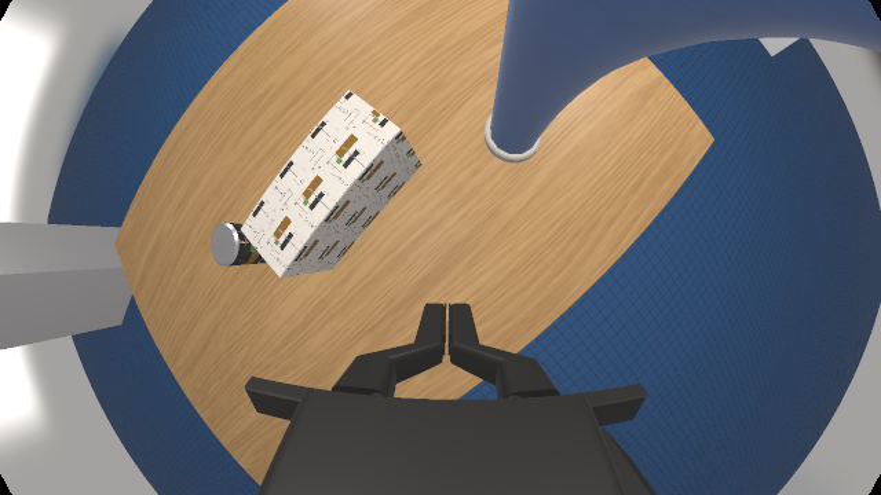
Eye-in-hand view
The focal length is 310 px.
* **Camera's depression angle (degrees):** 85
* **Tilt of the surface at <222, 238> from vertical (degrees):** 90
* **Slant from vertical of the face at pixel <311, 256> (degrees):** 0
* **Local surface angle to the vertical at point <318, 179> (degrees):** 90
